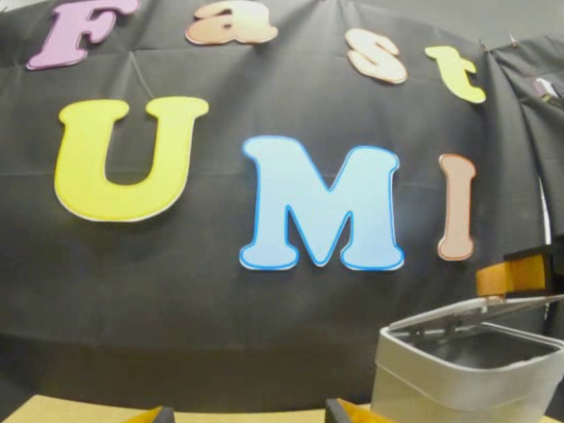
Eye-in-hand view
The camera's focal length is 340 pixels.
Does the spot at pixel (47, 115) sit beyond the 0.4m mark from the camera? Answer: yep
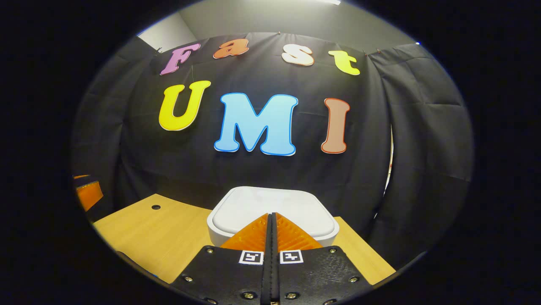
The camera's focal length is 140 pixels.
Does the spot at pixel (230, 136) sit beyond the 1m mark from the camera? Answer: nope
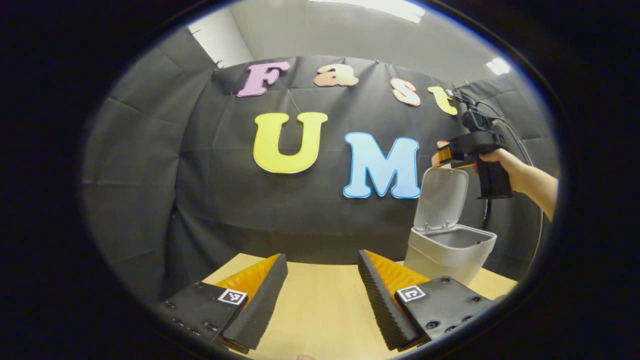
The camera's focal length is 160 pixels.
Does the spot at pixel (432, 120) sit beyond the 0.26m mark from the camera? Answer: yep
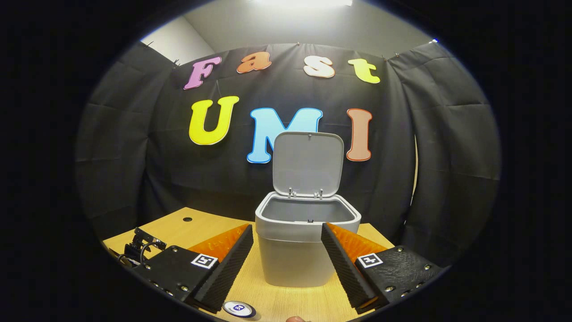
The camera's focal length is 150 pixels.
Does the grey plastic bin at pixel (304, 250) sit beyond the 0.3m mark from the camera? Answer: nope
